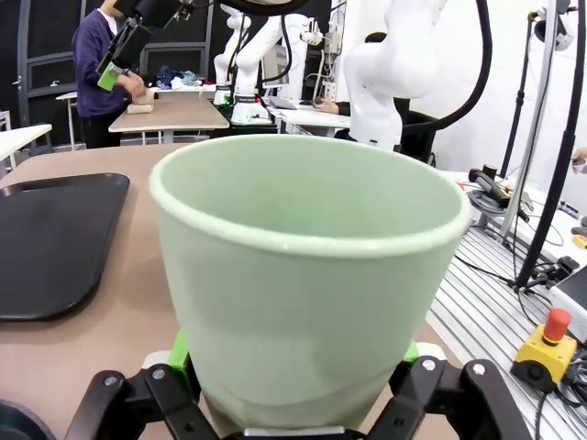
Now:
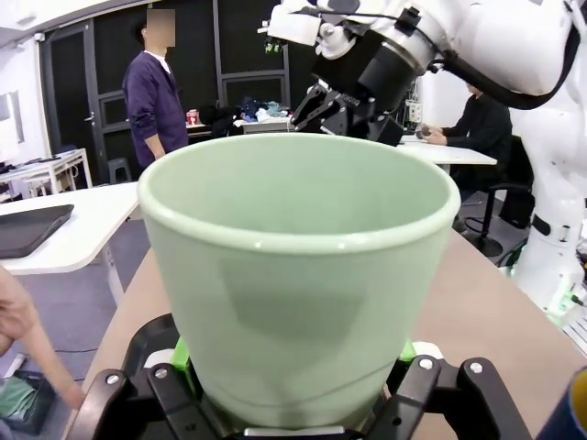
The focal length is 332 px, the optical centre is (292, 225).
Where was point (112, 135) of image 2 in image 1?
[36, 99]
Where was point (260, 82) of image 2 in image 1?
[181, 52]
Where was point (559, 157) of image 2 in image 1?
[367, 79]
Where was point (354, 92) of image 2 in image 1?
[132, 13]
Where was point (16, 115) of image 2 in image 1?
out of view
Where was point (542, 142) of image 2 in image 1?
[354, 69]
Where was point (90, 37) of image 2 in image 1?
[26, 2]
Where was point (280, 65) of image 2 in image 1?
[202, 38]
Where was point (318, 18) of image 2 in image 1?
out of view
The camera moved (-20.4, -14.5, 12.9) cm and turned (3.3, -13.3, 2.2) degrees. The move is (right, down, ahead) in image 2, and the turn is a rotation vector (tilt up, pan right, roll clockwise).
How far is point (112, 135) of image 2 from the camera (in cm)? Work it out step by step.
Same point in image 1: (36, 99)
Lens distortion: too large to triangulate
Depth by eye ~ 394.1 cm
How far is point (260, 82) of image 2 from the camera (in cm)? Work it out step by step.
Same point in image 1: (181, 52)
Lens distortion: too large to triangulate
Depth by eye ~ 412.8 cm
